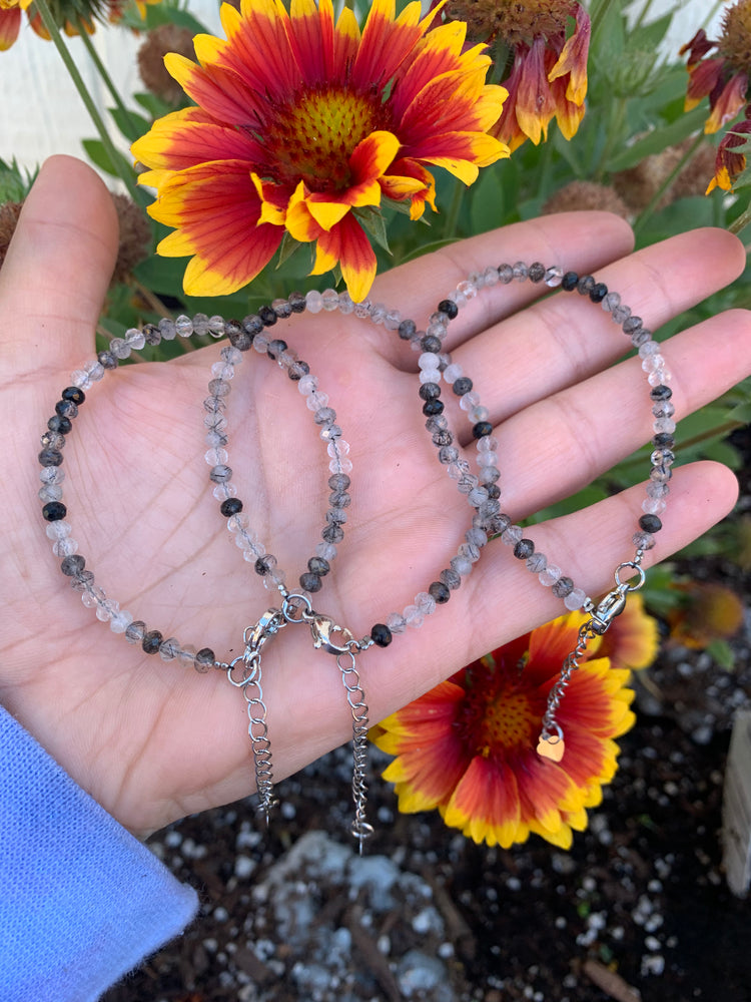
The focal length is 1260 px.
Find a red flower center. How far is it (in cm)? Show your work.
Pixel: (320, 135)
Opposite edges: (269, 170), (380, 98)
Size in pixels = sqrt((380 - 269)**2 + (170 - 98)**2) = 132 px
Physical size ~ 3.1 cm
Distance = focal length * physical size / size in pixels = 1260 * 3.1 / 132 = 29.6 cm
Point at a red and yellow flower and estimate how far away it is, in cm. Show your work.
Pixel: (504, 734)
Opposite edges: (400, 809), (656, 648)
Size in pixels = sqrt((656 - 400)**2 + (809 - 648)**2) = 302 px
Physical size ~ 7.8 cm
Distance = focal length * physical size / size in pixels = 1260 * 7.8 / 302 = 32.5 cm
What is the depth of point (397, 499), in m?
0.329
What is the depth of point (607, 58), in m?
0.340
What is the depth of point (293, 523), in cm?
33.1
